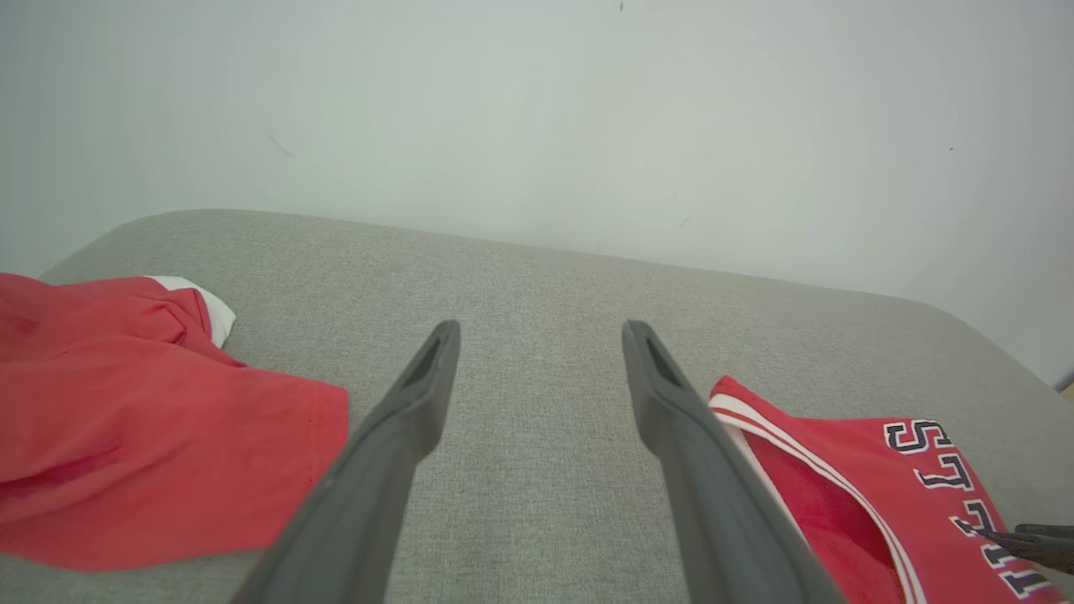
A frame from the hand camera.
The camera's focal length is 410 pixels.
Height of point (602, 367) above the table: 0.0 inches
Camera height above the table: 7.7 inches
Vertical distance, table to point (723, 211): 0.6 inches
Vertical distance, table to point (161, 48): 4.1 inches
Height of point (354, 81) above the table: 3.9 inches
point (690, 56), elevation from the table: 7.9 inches
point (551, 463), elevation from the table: 0.0 inches
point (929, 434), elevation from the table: 0.7 inches
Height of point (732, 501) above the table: 5.6 inches
